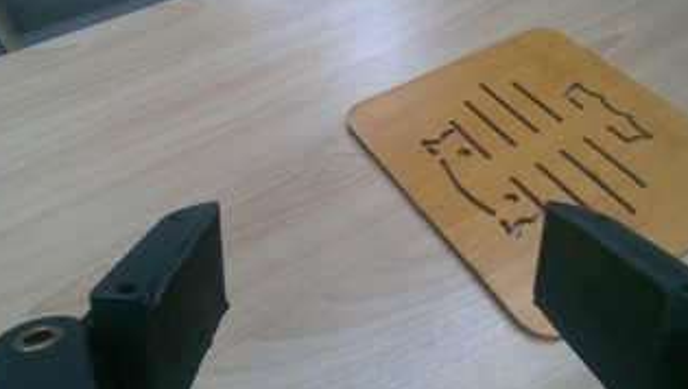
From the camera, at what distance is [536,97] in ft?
0.796

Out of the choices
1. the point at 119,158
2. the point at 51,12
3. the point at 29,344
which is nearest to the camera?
the point at 29,344

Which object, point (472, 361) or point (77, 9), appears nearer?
point (472, 361)

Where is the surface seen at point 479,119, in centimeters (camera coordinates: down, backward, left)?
(-3.7, -23.4, -6.6)

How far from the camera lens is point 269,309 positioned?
0.586ft

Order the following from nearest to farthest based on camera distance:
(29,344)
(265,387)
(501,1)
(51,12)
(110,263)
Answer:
(29,344) → (265,387) → (110,263) → (501,1) → (51,12)

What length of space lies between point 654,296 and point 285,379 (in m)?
0.123

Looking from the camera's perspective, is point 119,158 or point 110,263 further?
point 119,158

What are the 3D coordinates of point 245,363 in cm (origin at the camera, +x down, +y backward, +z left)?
(6.0, -16.6, 3.5)

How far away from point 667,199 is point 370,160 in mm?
127

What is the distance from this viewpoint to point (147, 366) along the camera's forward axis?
67 mm

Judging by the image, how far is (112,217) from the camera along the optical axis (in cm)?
20.6

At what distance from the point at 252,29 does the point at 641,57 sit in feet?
0.726

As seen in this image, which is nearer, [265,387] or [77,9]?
[265,387]

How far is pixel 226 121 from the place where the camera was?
241 millimetres

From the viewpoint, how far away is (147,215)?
8.10 inches

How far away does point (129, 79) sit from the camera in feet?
0.860

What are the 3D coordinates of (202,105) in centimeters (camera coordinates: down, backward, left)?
(-4.6, -24.8, 7.5)

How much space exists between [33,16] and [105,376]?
5.419ft

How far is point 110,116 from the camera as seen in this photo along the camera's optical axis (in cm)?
24.5

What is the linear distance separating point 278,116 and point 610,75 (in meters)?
0.174

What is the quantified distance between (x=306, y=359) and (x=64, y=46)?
9.61 inches

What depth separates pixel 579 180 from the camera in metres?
0.210
